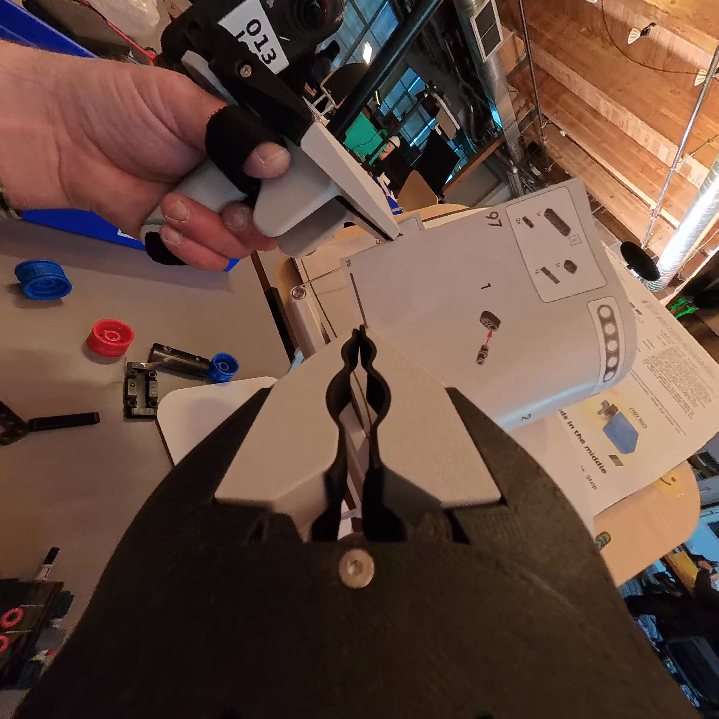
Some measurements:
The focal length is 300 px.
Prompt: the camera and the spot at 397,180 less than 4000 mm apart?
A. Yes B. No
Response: A

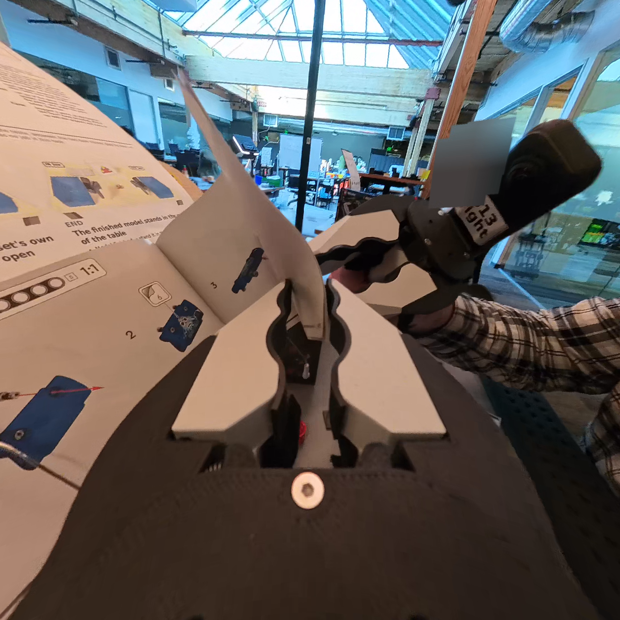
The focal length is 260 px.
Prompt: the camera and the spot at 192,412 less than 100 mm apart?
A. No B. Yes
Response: B

